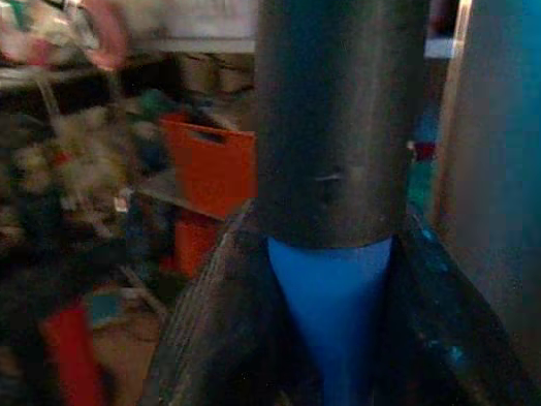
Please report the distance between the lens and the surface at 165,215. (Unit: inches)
approx. 43.9 inches

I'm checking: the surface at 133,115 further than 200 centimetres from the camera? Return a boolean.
false

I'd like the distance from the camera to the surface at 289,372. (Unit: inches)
approx. 2.8 inches

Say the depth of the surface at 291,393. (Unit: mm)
approx. 72 millimetres

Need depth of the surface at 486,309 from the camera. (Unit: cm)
approx. 5.9 centimetres

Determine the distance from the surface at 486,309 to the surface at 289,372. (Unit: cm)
approx. 3.3 centimetres

